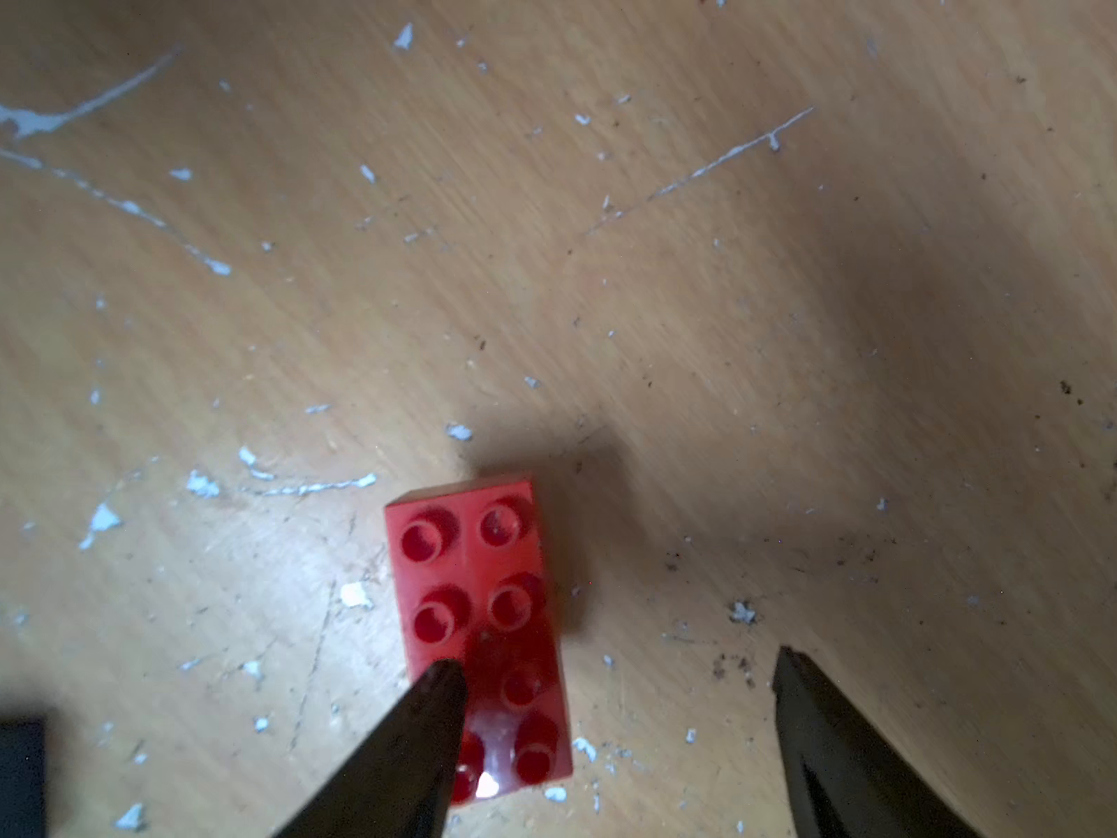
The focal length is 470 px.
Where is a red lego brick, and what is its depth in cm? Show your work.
Pixel: (466, 548)
Opposite edges: (405, 652), (552, 629)
Size in pixels = sqrt((552 - 405)^2 + (652 - 629)^2) = 149 px
Real size: about 3.1 cm
Distance from the camera = focal length * real size / size in pixels = 470 * 3.1 / 149 = 9.8 cm
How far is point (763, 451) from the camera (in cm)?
14.8
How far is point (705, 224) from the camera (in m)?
0.145
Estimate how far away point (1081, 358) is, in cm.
16.4
